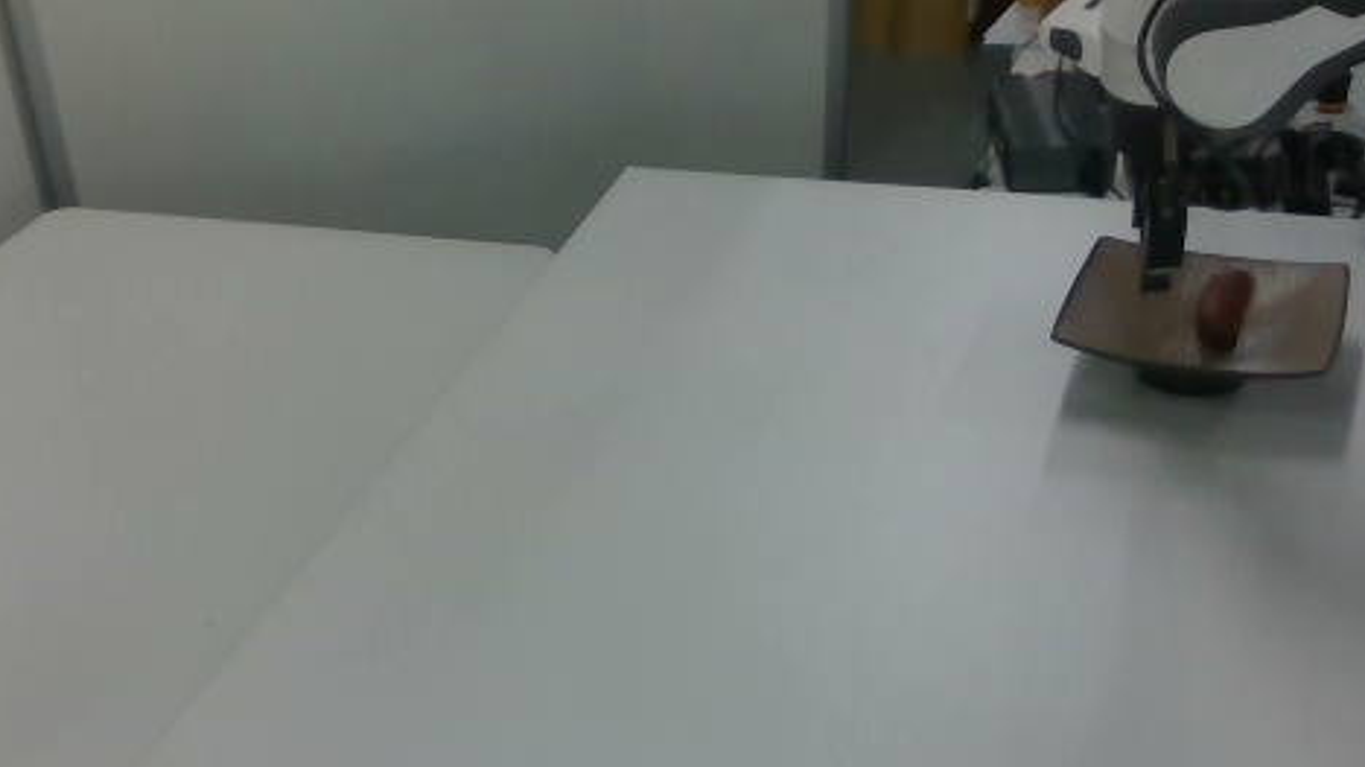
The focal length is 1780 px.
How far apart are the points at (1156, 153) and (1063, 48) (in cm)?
10.0
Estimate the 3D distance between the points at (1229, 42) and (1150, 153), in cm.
21.3
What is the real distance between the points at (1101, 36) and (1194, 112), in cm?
15.5
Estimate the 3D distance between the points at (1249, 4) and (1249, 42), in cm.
2.1
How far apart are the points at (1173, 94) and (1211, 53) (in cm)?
4.1
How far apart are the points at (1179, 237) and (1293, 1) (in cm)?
27.9
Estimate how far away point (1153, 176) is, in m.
1.285
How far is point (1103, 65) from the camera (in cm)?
123.9
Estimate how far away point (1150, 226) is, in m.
1.284
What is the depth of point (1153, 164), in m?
1.278
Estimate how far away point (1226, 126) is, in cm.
110.0
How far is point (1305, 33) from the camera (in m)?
1.032
